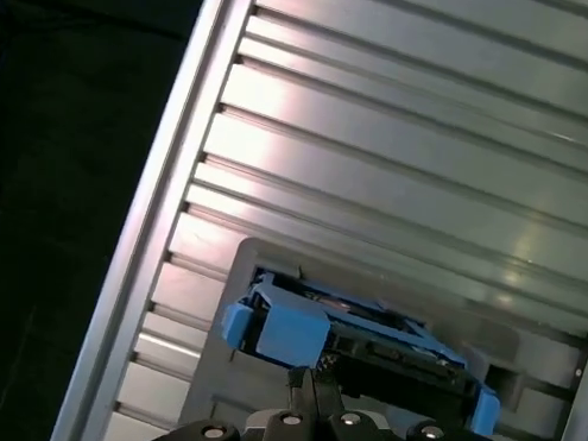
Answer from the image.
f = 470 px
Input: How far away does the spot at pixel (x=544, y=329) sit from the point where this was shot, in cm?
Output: 35.6 centimetres
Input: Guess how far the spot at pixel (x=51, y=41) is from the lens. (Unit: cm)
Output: 116.5 centimetres
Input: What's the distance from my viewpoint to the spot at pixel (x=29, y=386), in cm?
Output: 116.7 centimetres
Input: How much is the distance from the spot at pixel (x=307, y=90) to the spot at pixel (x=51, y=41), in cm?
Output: 108.8 centimetres
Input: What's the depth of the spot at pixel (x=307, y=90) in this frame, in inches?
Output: 14.0 inches
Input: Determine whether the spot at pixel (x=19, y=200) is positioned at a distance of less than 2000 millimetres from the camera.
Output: yes
